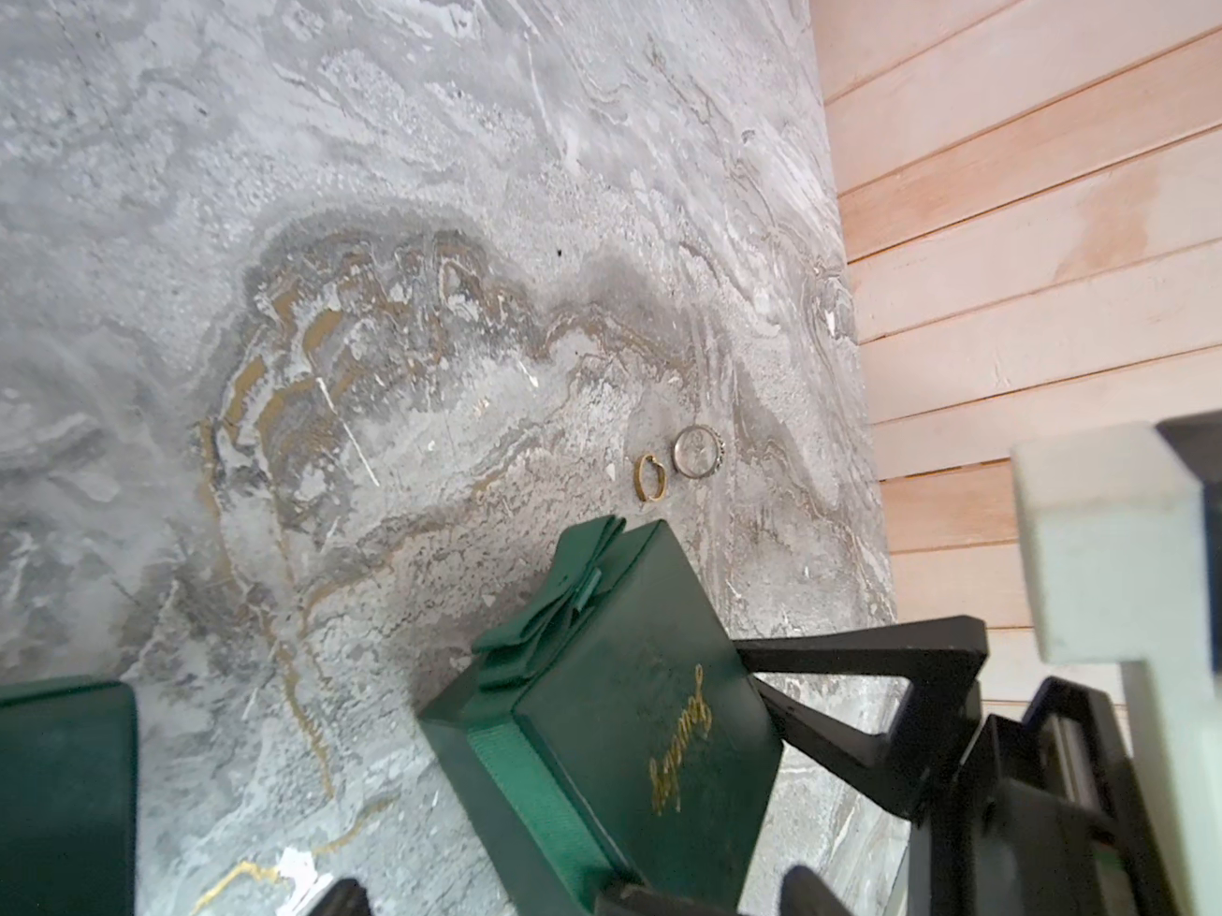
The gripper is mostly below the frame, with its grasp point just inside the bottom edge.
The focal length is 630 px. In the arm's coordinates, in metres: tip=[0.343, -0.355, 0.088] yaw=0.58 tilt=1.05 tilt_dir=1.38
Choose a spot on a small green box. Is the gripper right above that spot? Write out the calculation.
Small green box: pixel (601, 734)
Where the gripper would land: (330, 831)
Error right in the picture ≈ 0.041 m
Error up in the picture ≈ 0.019 m
Picture right, in the arm's axes = (cos(yaw), sin(yaw)) = (cos(0.58), sin(0.58)) = (0.836, 0.548)
Picture up, in the arm's axes = (-sin(yaw), cos(yaw)) = (-0.548, 0.836)
Move = error right * picture right + error up * picture up = 0.041 * (0.836, 0.548) + 0.019 * (-0.548, 0.836) = (0.024, 0.038) m
Goal = tip + move = (0.343, -0.355) + (0.024, 0.038) = (0.367, -0.317) m
Distance to move = sqrt(0.024^2 + 0.038^2) = 0.045 m
Lined up (within 0.02 m)? 0.045 >= 0.02, so no
